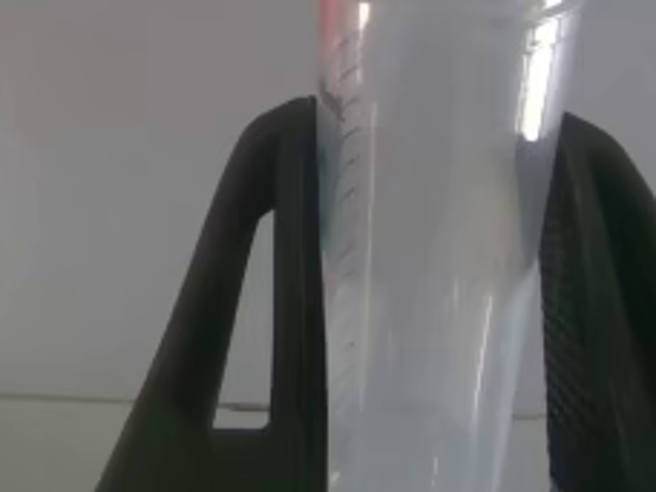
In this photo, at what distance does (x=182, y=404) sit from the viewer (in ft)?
0.28

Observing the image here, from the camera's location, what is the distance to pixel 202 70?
0.34 m

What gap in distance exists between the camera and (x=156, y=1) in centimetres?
32.0

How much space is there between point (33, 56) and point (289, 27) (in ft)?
0.30

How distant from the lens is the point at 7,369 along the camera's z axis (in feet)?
1.37

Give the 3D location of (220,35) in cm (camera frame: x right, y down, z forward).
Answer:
(-3.8, -7.5, 32.8)

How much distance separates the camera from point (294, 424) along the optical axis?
8.4cm

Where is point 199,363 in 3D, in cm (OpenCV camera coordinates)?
(-1.2, 1.1, 9.0)

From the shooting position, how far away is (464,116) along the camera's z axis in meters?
0.12

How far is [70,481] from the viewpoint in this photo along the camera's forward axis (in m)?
0.47

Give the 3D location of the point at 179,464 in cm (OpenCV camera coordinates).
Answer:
(-1.2, 1.8, 8.0)

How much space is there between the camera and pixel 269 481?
0.08 meters

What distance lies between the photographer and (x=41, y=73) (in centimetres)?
33.4
